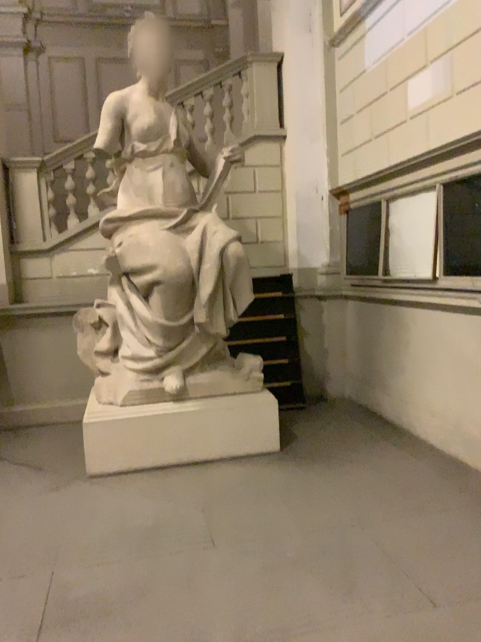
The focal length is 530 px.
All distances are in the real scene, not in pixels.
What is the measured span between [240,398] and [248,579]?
6.03 feet

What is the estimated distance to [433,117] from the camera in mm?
4133

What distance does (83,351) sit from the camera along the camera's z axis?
4.88 meters

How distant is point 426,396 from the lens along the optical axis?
456 centimetres

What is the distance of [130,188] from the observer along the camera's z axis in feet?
14.6

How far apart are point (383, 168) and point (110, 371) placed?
120 inches

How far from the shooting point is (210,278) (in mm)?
4094

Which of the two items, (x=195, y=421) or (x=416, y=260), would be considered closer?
(x=195, y=421)

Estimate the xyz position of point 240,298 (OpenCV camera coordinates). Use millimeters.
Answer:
(8, -122, 4219)

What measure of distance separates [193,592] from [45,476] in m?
2.14

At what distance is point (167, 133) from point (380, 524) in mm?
3390

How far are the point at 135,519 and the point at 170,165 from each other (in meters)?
2.77

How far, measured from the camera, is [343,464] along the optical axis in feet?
14.0

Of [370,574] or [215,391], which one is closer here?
[370,574]

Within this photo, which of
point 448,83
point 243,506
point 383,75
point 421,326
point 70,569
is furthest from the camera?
point 383,75

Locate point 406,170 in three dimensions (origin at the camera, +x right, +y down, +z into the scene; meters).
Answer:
(1.41, -1.22, 4.53)

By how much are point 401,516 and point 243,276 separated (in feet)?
6.74

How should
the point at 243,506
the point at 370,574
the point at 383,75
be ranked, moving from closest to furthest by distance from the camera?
the point at 370,574
the point at 243,506
the point at 383,75

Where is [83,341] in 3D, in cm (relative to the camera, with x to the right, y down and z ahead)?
(-143, 25, 488)

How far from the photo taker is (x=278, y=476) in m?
4.09

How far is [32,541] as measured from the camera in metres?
3.26

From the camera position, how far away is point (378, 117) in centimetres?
498

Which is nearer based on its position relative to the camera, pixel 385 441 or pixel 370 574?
pixel 370 574
